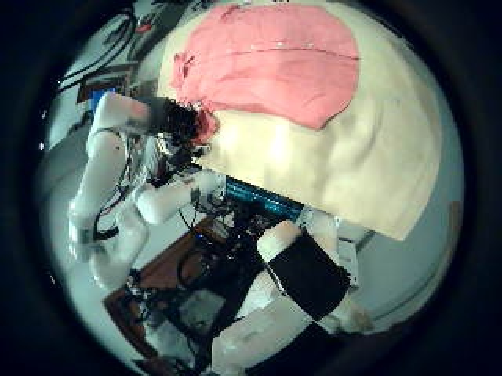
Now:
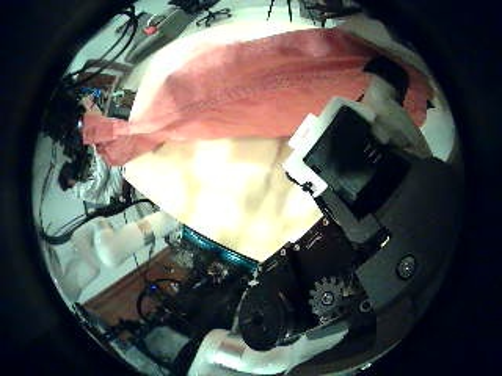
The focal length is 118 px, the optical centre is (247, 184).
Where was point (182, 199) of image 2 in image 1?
[226, 152]
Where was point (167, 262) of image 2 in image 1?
[206, 230]
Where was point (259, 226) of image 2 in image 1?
[304, 164]
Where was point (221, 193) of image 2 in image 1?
[266, 136]
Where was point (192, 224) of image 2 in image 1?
[236, 175]
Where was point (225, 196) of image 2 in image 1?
[269, 139]
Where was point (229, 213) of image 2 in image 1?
[274, 155]
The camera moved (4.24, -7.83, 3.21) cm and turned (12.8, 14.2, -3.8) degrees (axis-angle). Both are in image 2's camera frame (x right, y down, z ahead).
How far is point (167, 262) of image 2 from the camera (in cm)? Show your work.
In image 1: (206, 230)
Lens distortion: too large to triangulate
Estimated depth: about 114.0 cm
